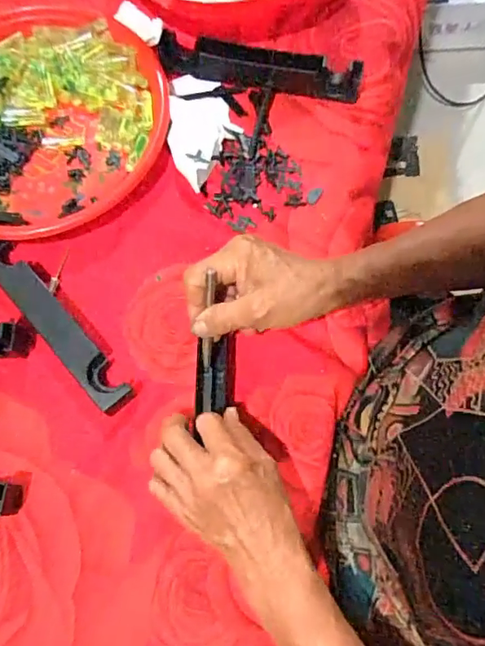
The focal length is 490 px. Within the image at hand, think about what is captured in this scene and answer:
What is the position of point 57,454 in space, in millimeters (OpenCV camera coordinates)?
(-151, 107, 387)

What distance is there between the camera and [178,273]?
1.432ft

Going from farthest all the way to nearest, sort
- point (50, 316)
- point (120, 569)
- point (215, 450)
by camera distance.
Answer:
point (50, 316)
point (120, 569)
point (215, 450)

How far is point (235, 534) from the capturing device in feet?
1.012

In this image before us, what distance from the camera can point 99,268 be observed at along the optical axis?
0.440 m

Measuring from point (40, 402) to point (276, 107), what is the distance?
1.148 feet

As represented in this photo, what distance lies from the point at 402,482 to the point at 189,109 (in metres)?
0.379

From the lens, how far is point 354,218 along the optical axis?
46.9 cm

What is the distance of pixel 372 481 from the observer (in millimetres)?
341

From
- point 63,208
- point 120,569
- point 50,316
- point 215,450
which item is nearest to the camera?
point 215,450

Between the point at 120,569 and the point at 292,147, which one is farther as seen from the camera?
the point at 292,147

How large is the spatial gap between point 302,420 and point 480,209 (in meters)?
0.210

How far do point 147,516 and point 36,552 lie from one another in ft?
0.292

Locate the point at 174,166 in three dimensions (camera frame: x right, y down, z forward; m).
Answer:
(-0.064, -0.144, 0.462)

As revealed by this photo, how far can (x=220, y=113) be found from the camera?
48.3 cm

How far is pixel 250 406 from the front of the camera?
399 millimetres

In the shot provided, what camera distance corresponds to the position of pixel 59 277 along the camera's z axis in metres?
0.432

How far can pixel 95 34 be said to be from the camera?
19.47 inches

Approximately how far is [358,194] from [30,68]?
0.347 meters

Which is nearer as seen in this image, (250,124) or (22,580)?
(22,580)

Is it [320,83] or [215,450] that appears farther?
[320,83]

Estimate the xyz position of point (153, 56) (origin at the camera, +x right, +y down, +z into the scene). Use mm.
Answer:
(-87, -258, 489)

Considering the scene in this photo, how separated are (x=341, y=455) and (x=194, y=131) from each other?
1.055ft
